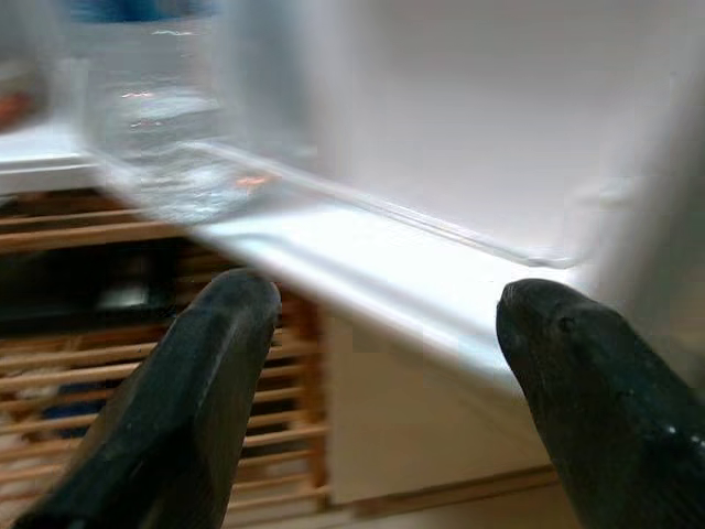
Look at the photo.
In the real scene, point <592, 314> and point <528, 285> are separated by 1.8cm, point to point.
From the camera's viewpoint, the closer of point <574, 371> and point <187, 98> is point <574, 371>.
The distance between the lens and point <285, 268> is 25.3cm.
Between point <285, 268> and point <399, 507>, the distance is 76.8cm.
